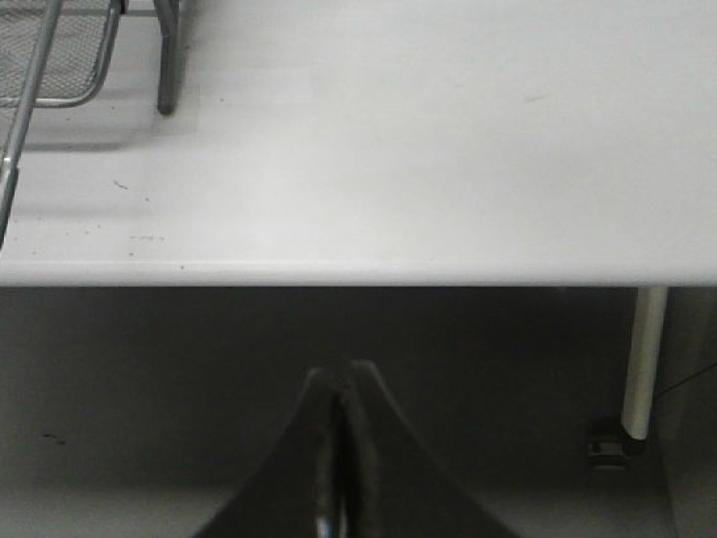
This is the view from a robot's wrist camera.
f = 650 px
closer to camera: pixel column 238, row 133 or pixel column 558, row 438? Reply in plain English.
Between pixel column 558, row 438 and pixel column 238, row 133, the nearer to the camera turns out to be pixel column 238, row 133.
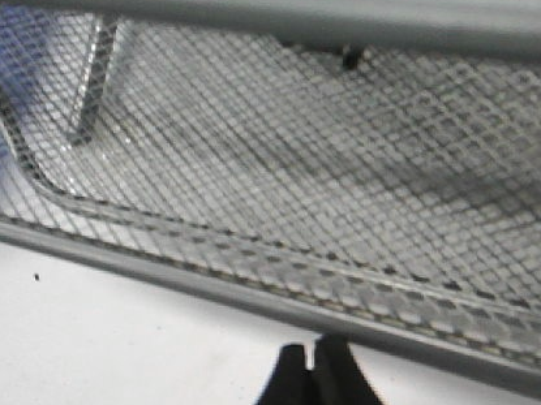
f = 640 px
closer to camera: pixel column 516, row 358 or pixel column 271, row 354? Reply in plain English.
Between pixel column 271, row 354 and pixel column 516, row 358, the nearer to the camera turns out to be pixel column 516, row 358.
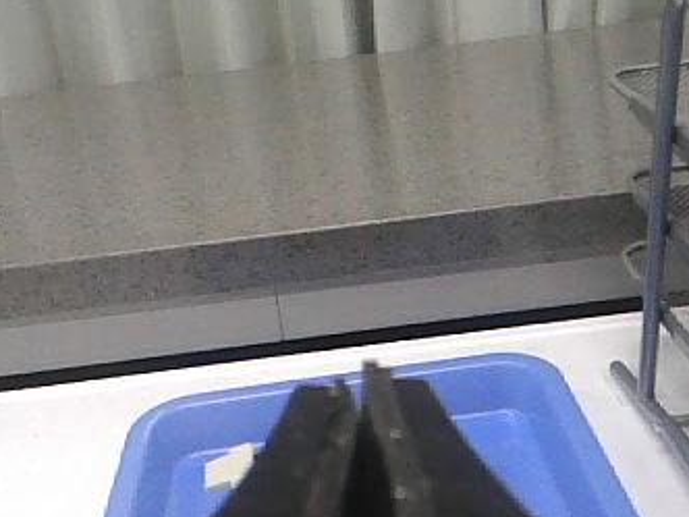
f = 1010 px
closer to camera: pixel column 393, row 389 or pixel column 111, row 445? Reply in plain English.
Between pixel column 111, row 445 and pixel column 393, row 389, the nearer to the camera turns out to be pixel column 393, row 389.
